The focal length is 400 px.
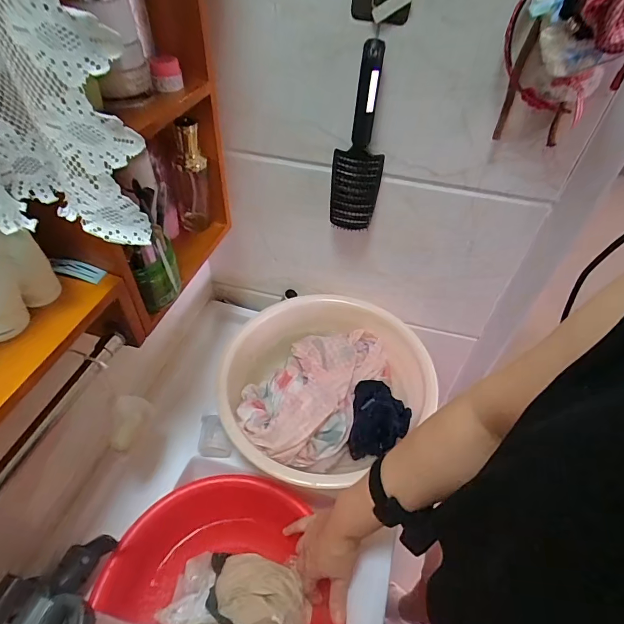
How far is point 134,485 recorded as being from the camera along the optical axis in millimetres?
639

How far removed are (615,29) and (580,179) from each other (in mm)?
212

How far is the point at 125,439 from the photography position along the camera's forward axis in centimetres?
50.1

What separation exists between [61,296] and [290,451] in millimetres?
374

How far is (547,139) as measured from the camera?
20.05 inches

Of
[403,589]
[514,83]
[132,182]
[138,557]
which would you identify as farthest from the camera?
[403,589]

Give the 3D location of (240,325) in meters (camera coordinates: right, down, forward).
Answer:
(-0.154, 0.029, 0.862)

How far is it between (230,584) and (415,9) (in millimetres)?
787

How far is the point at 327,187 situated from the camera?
64.6cm

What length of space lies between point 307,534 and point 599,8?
664 millimetres

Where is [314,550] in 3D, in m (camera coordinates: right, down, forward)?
(0.004, 0.311, 0.518)

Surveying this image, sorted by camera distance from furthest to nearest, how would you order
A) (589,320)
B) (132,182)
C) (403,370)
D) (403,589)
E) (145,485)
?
1. (403,589)
2. (403,370)
3. (145,485)
4. (132,182)
5. (589,320)

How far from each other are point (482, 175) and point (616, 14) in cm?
23.0

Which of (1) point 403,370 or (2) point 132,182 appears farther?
(1) point 403,370

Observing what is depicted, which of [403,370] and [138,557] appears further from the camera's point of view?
[403,370]

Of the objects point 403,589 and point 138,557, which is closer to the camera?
point 138,557

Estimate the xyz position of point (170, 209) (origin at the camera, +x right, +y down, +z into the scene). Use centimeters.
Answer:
(-20.0, -14.5, 56.3)

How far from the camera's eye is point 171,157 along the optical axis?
0.50m

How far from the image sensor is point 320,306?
77.1cm

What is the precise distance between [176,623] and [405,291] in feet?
2.08

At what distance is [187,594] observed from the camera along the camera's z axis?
602 millimetres

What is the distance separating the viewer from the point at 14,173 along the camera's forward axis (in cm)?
31.5

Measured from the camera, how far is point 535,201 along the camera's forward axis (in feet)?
1.88
